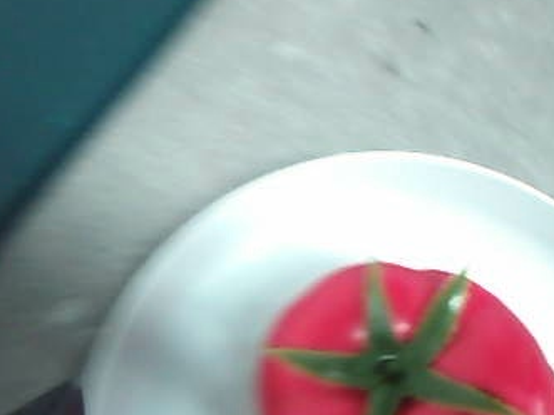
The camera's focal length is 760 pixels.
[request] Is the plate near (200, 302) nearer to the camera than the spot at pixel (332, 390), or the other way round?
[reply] the spot at pixel (332, 390)
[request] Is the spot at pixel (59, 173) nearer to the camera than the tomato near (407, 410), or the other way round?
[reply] the tomato near (407, 410)
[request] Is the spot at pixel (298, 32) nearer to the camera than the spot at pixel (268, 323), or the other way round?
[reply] the spot at pixel (268, 323)
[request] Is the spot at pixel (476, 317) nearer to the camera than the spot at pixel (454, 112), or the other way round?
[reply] the spot at pixel (476, 317)
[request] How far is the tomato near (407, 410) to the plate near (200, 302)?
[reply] roughly 3.8 inches
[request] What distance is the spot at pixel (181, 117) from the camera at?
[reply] roughly 11.3 inches
